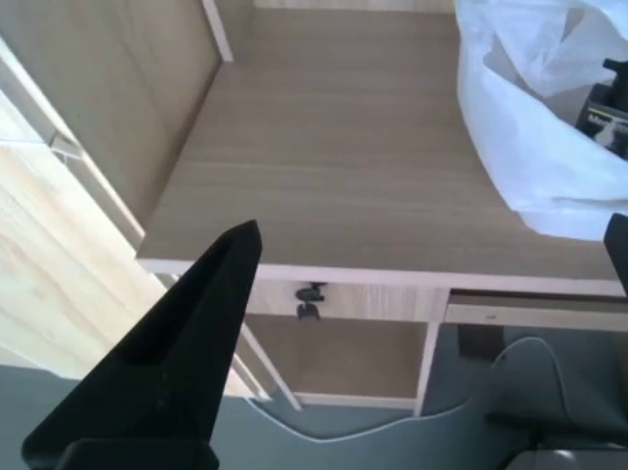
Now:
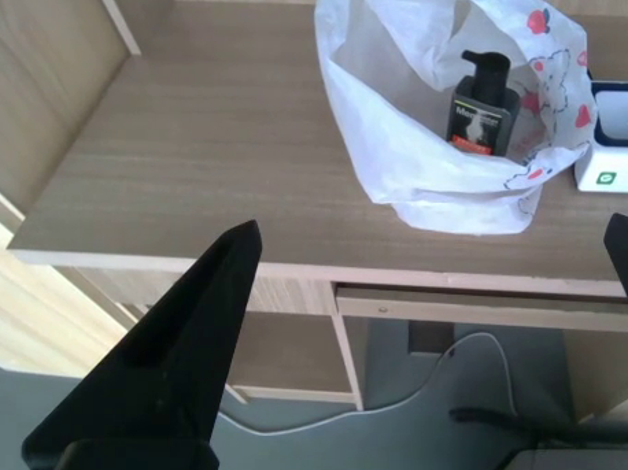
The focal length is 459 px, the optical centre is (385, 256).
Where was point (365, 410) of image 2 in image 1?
[421, 416]
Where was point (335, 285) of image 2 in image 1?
[451, 292]
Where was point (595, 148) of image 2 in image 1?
out of view
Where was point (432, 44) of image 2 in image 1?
[540, 51]
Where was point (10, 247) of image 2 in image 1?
[138, 256]
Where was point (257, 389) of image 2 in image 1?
[316, 396]
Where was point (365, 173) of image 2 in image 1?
[506, 180]
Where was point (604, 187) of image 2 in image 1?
out of view
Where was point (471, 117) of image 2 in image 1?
[603, 124]
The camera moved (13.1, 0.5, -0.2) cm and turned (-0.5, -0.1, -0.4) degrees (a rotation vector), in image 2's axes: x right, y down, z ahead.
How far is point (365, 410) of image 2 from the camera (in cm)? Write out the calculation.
Match in image 1: (421, 416)
Lens distortion: small
Without the rotation = (421, 416) rotated by (0.5, 0.1, 0.4) degrees = (421, 412)
Shift in x = 421 - 365 = 56 px
Pixels from centre = 421 - 385 = 36 px
Depth = (focal length × move right - pixels from centre × move ahead) / shift = (459 × 13.1 - 36 × (-0.2)) / 56 = (6012.9 - (-7.2)) / 56 = 6020.1 / 56 = 107.5 cm
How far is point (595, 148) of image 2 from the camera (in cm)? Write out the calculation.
Match in image 1: out of view, so can't triangulate
Depth by eye ≈ 45.8 cm
